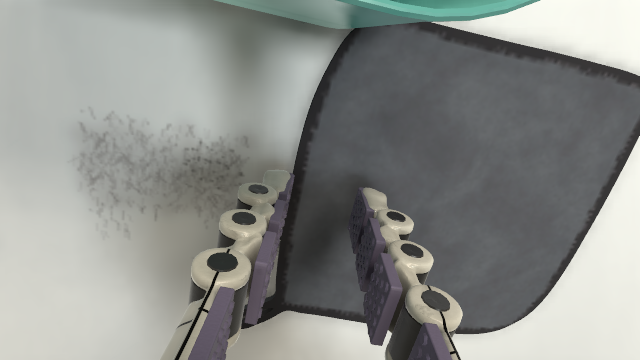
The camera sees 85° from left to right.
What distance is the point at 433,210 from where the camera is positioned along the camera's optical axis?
0.643 feet

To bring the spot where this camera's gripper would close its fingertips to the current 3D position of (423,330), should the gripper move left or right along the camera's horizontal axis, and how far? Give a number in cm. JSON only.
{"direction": "right", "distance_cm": 2.5}

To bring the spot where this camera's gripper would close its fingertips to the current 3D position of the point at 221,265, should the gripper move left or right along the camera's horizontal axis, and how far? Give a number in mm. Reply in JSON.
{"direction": "left", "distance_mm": 25}

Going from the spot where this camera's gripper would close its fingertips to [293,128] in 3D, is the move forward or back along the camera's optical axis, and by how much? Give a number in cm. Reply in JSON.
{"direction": "forward", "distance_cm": 3.1}

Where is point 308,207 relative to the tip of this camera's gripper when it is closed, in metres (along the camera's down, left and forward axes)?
(-0.002, 0.007, 0.042)

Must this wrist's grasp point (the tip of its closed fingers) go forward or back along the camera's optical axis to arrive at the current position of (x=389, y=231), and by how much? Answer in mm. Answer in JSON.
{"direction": "back", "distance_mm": 21}

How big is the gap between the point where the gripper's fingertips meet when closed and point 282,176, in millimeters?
25

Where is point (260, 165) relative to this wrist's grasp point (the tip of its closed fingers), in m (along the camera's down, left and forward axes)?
(-0.025, 0.032, 0.036)

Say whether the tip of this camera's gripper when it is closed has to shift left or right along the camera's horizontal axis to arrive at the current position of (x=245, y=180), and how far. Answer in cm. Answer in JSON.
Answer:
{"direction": "left", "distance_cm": 4.0}

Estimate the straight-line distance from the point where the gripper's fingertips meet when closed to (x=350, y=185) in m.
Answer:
0.046

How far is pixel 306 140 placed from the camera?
178mm

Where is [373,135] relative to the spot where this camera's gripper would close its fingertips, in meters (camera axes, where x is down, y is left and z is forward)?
(-0.040, -0.027, 0.033)

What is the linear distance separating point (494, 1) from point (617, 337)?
29.1cm

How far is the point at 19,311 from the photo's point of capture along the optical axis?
0.200 meters

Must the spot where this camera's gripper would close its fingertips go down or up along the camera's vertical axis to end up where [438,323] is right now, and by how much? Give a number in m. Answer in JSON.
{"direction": "down", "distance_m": 0.019}

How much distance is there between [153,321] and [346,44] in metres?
0.191

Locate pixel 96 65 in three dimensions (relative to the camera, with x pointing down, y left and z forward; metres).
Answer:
(-0.053, 0.104, 0.163)

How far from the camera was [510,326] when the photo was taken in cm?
23.4

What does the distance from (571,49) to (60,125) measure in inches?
10.12

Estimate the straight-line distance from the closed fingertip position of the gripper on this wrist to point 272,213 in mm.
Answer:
33
